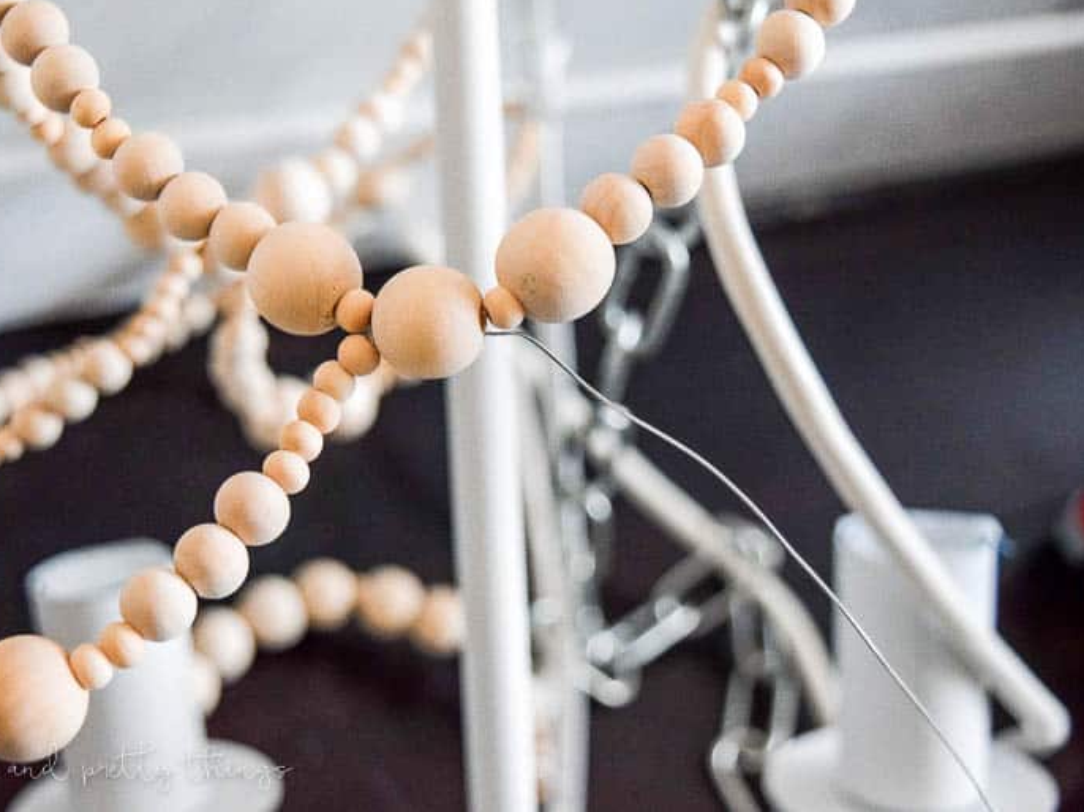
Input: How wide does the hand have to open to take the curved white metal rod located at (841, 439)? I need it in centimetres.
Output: 1.1 centimetres.
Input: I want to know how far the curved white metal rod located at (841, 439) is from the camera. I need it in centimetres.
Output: 57.0 centimetres.
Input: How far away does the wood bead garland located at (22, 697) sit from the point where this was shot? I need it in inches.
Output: 17.6 inches.
